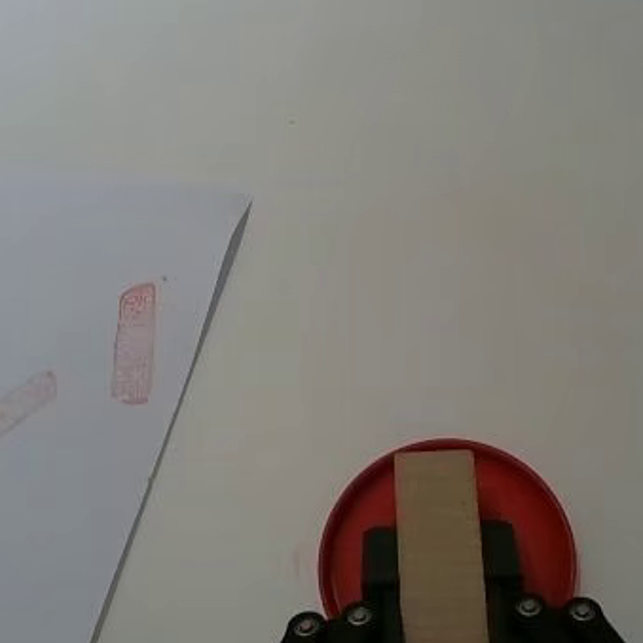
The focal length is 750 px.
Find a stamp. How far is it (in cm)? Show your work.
Position in the image: (440, 562)
Edge pixels: (399, 569), (482, 563)
Size in the image = √((482 − 399)² + (569 − 563)²) = 83 px
Actual size ≈ 1.7 cm
Depth = focal length × actual size / size in the image = 750 × 1.7 / 83 = 15.4 cm
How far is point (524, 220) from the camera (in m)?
0.24
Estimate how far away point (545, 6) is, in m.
0.28
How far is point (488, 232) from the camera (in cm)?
23.9
